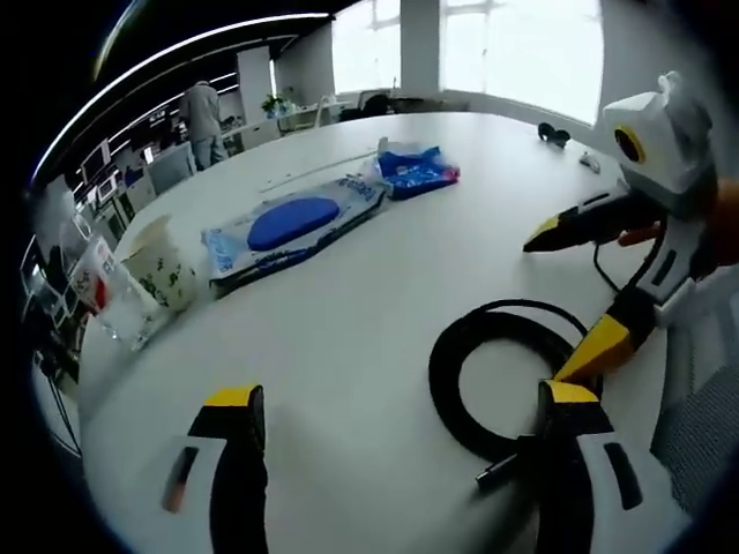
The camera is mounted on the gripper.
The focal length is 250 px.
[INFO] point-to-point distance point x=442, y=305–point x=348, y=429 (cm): 10.7
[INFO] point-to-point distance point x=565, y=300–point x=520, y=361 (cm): 8.2
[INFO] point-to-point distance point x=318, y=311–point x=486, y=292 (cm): 13.0
